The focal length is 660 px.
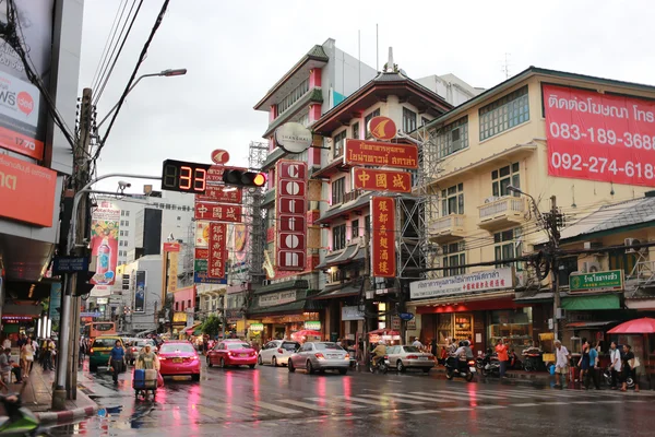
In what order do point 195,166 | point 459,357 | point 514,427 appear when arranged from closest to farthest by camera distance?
point 514,427 → point 195,166 → point 459,357

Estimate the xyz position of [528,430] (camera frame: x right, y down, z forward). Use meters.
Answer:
(3.62, 3.81, 11.90)

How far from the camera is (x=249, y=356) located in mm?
35031

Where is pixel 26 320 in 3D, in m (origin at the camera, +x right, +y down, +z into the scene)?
(-24.75, 8.40, 54.53)

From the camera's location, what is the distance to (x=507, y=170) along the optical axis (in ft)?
117

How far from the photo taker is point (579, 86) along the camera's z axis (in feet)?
116

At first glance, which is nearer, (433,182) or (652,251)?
(652,251)

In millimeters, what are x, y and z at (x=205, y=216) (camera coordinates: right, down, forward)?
(-9064, -122, 49344)

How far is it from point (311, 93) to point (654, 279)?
35.3m

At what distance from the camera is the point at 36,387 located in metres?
22.7

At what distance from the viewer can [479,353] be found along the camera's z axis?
1297 inches

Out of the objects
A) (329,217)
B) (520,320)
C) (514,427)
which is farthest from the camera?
(329,217)

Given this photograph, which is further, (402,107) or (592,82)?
(402,107)

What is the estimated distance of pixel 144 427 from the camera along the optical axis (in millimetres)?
13023

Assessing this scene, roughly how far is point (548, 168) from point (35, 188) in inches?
974

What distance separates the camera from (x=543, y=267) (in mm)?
32844

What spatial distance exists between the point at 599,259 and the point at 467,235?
8889mm

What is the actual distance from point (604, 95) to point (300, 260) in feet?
72.7

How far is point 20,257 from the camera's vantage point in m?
21.6

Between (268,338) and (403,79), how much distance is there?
31157 millimetres

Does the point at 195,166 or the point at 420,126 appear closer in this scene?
the point at 195,166

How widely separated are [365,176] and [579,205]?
37.1ft

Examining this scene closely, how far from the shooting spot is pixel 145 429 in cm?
1270
